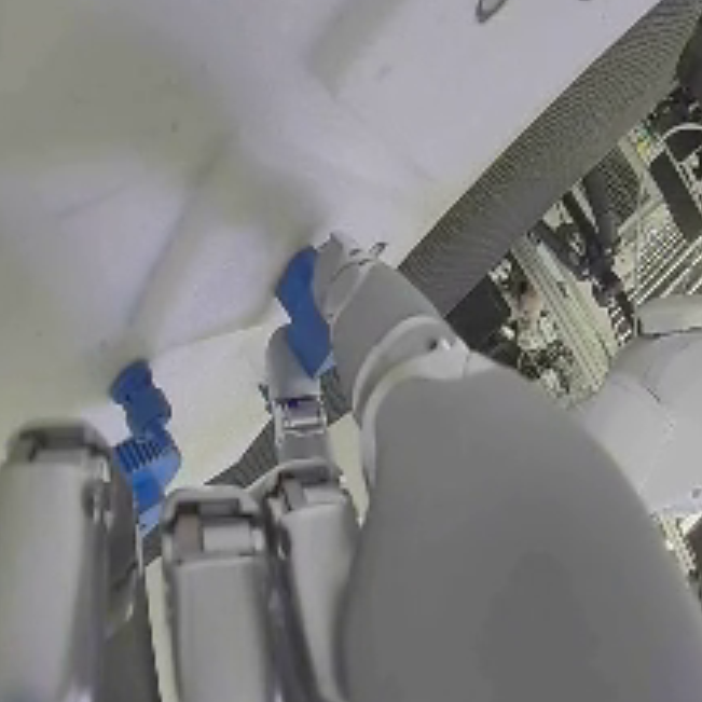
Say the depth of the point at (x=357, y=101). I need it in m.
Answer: About 0.105m
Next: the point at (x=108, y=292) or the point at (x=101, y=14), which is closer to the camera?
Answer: The point at (x=101, y=14)
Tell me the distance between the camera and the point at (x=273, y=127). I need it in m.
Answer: About 0.095m
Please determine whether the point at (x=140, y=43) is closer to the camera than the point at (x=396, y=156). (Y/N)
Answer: Y
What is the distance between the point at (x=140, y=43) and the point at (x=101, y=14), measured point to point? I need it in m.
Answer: About 0.008m
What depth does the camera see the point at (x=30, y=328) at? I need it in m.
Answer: About 0.080m
